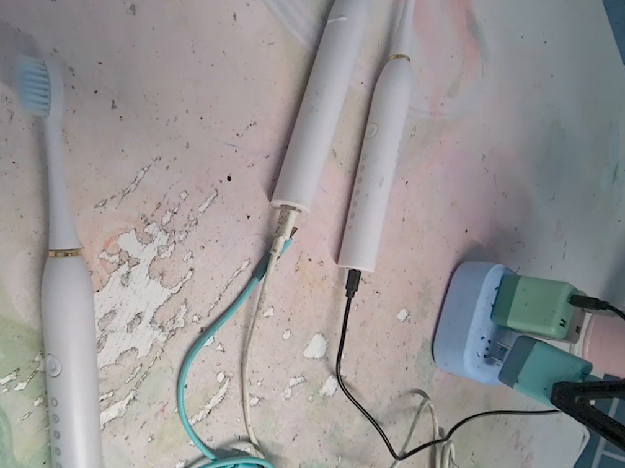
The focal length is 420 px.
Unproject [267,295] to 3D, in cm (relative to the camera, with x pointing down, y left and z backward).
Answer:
(3.8, 3.1, -27.0)

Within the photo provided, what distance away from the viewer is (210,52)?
228 millimetres

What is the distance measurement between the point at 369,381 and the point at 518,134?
274 mm

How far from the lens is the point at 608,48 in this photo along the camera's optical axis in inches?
23.91

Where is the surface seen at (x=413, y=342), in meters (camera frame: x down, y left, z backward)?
(0.090, -0.081, -0.392)

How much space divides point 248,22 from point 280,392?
0.713 feet

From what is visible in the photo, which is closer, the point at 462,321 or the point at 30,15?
the point at 30,15

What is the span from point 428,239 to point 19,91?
0.325m

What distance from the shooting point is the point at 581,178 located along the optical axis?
0.602m

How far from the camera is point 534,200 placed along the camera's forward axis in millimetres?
522

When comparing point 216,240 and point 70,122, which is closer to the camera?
point 70,122

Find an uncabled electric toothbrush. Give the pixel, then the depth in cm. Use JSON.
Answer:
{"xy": [70, 397], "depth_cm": 16.3}

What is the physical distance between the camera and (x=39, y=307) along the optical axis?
0.167 m

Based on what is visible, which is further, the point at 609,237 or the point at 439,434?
the point at 609,237

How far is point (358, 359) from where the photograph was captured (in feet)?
1.119

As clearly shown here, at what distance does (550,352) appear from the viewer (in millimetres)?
376

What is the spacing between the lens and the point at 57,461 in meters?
0.163

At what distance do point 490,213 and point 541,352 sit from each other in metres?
0.133
